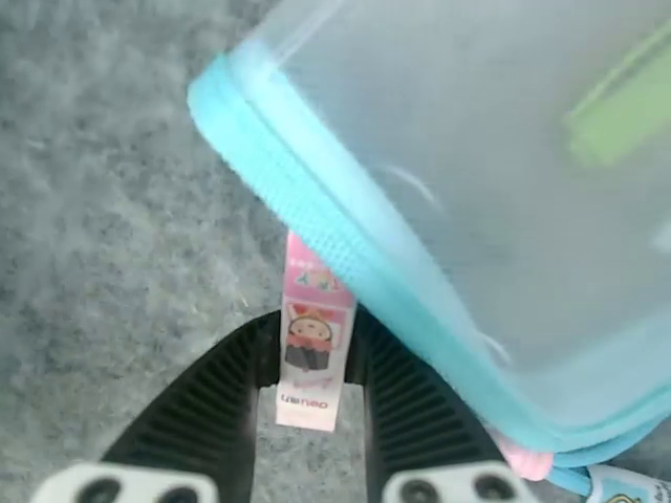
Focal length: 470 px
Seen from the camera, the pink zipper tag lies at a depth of 11 centimetres.
